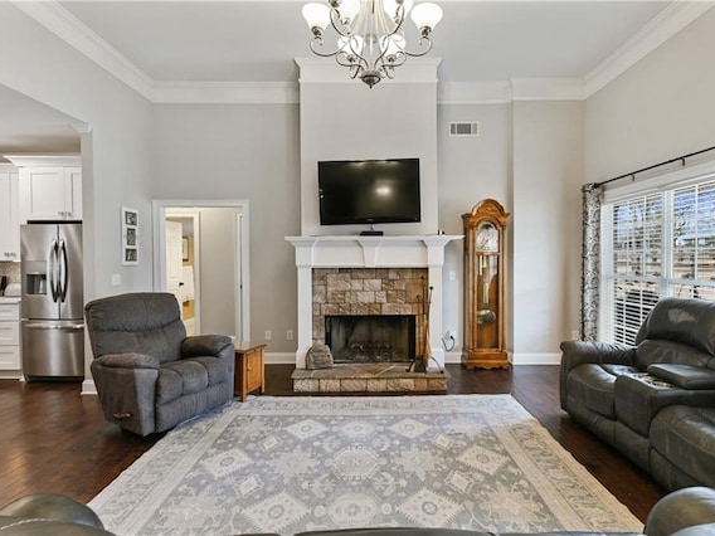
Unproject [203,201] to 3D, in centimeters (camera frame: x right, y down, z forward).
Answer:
(-199, -86, 519)

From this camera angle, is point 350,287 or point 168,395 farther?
point 350,287

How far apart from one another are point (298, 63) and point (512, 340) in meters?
4.33

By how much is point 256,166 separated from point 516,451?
4339 mm

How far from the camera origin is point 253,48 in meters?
4.27

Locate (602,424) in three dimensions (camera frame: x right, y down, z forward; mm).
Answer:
(1778, 1137, 2770)

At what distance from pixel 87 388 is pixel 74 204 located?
2184 mm

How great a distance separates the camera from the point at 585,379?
296 cm

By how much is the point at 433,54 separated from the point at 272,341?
158 inches

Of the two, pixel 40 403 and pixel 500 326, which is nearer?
pixel 40 403

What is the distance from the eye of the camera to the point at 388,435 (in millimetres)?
3039

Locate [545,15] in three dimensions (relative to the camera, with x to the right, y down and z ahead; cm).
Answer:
(177, -237, 361)

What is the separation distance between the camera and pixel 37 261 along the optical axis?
457 centimetres

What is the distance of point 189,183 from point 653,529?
544 centimetres

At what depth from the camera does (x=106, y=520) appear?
2.16 meters

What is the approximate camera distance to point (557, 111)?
5.02m

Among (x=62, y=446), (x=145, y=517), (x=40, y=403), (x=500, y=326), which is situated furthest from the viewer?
(x=500, y=326)

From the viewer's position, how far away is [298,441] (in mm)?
2998

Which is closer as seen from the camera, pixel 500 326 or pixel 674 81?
pixel 674 81

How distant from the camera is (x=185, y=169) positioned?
17.1ft

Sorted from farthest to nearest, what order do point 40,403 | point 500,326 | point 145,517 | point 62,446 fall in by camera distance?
point 500,326, point 40,403, point 62,446, point 145,517

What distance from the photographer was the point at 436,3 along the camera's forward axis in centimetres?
348

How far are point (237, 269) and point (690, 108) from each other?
19.5 feet
